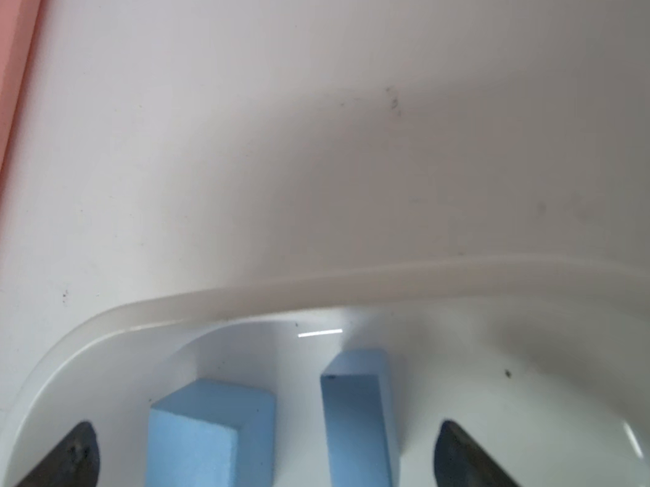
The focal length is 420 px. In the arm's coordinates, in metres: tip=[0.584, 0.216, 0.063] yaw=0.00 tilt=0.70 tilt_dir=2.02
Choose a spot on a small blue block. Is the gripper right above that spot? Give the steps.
Small blue block: pixel (210, 428)
Going straight down, the gripper lands at: (316, 393)
Gap right in the picture: about -0.023 m
Gap up in the picture: about -0.004 m
Picture right, in the arm's axes = (cos(yaw), sin(yaw)) = (cos(0.00), sin(0.00)) = (1.000, 0.000)
Picture up, in the arm's axes = (-sin(yaw), cos(yaw)) = (0.000, 1.000)
Move = gap right * picture right + gap up * picture up = -0.023 * (1.000, 0.000) + (-0.004) * (0.000, 1.000) = (-0.023, -0.004) m
Target = tip + move = (0.584, 0.216) + (-0.023, -0.004) = (0.561, 0.212) m
Length of the move = sqrt((-0.023)^2 + (-0.004)^2) = 0.023 m
Lined up (within 0.02 m)? 0.023 >= 0.02, so no
